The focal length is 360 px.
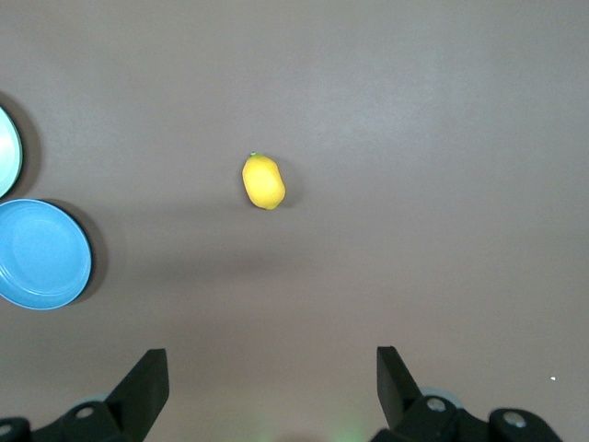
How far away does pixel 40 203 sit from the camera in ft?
1.945

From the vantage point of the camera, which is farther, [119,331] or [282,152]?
[119,331]

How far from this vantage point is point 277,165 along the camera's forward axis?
22.94 inches

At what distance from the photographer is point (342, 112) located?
0.563 metres

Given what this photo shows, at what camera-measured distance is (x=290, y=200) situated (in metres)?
0.593

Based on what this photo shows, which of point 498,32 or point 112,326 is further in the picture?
point 112,326

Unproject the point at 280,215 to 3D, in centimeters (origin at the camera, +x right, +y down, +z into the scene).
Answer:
(-2.8, -1.2, 59.9)

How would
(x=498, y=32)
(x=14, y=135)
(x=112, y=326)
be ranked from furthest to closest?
1. (x=112, y=326)
2. (x=14, y=135)
3. (x=498, y=32)

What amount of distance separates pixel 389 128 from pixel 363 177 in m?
0.087

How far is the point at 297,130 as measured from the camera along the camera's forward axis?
22.48 inches

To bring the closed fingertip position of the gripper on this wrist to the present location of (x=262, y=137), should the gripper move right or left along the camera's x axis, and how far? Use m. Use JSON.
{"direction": "left", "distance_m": 0.044}

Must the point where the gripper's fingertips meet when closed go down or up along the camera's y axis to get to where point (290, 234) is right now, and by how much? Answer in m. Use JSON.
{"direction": "up", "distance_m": 0.040}

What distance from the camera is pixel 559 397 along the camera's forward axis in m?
0.640

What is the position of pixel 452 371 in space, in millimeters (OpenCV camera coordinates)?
(281, 270, 639)

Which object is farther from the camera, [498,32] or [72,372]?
[72,372]

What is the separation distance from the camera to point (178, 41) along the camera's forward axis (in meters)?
0.553

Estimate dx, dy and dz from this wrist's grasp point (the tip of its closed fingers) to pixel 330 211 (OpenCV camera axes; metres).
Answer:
(0.067, -0.078, 0.430)

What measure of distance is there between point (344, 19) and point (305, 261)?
1.265ft

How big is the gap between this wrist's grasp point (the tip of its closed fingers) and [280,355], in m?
0.517

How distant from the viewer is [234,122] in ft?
1.878

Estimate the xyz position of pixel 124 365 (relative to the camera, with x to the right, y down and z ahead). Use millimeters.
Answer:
(-323, 268, 664)

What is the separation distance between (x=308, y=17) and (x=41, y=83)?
0.442m

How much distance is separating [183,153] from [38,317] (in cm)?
41.7

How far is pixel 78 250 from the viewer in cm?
61.0

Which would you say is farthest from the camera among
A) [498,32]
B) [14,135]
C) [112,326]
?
[112,326]

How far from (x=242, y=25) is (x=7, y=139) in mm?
426

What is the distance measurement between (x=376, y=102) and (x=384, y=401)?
50.1cm
